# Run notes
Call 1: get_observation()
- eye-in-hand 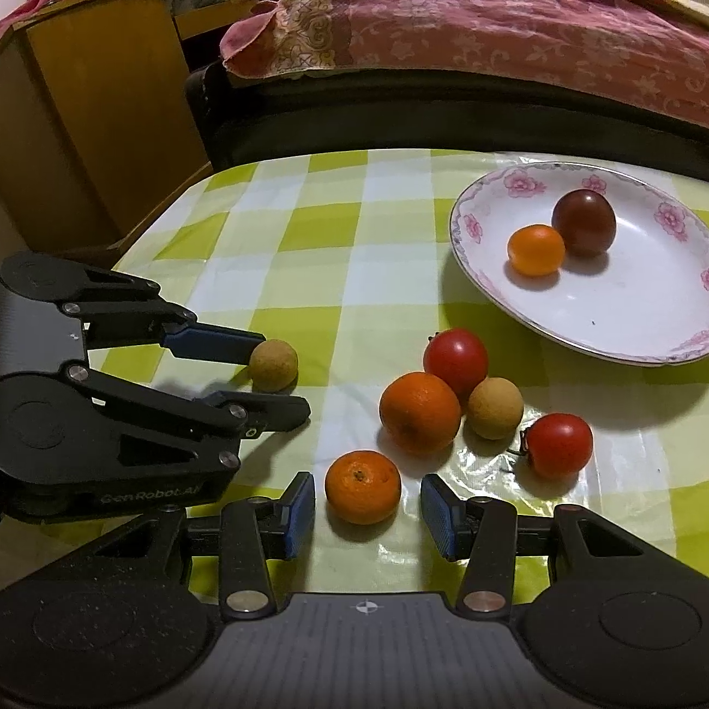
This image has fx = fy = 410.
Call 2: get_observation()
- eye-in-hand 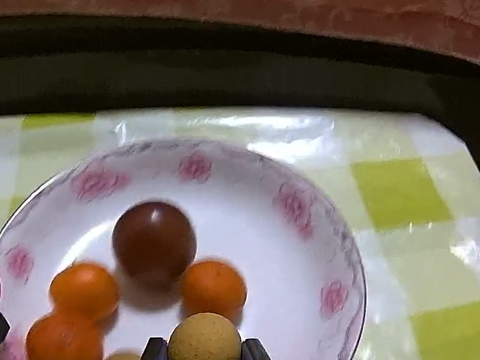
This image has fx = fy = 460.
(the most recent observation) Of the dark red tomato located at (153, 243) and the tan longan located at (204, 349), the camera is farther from the dark red tomato.
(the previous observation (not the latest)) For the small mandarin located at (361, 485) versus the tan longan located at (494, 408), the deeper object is the tan longan.
